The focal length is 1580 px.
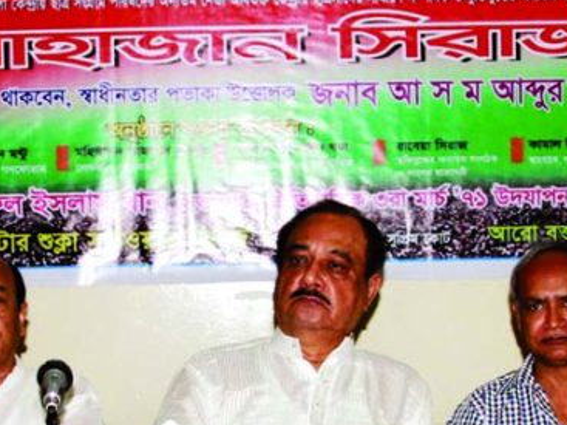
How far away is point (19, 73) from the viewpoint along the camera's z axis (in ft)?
16.3

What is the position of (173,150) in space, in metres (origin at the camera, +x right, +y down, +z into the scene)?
(-0.35, -0.20, 5.00)

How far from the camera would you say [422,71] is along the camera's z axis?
503 cm

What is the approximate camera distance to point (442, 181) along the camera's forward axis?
502 cm

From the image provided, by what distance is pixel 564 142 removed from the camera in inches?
198

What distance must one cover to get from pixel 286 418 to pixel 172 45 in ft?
4.44

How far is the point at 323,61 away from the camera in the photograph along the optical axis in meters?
5.01

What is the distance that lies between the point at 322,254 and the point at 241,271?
65 centimetres

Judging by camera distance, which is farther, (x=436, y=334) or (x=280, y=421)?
(x=436, y=334)

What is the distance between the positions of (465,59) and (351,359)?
1148 mm

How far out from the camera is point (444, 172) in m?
5.02

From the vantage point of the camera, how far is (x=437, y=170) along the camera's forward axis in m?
5.01

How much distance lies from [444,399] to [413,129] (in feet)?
2.86

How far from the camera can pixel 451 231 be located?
502cm

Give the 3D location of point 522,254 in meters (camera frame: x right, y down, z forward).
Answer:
(0.75, 0.13, 5.02)

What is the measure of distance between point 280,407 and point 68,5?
5.03 feet

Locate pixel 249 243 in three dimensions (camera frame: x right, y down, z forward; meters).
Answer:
(-0.11, 0.10, 5.01)

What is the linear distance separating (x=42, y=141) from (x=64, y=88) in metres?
0.18

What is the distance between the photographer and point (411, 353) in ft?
16.7
